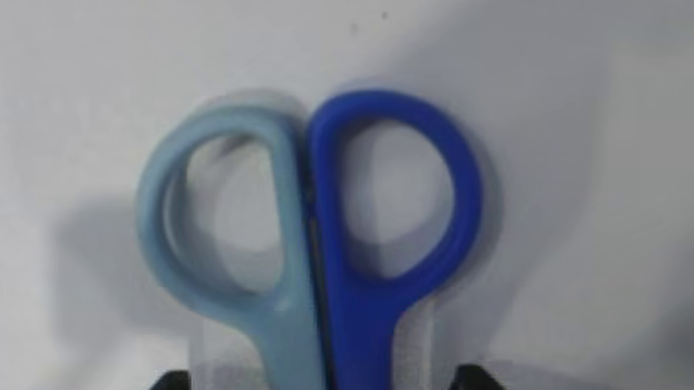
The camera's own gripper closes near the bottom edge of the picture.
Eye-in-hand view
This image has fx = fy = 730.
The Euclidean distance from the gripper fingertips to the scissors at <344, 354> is 0.3 inches.
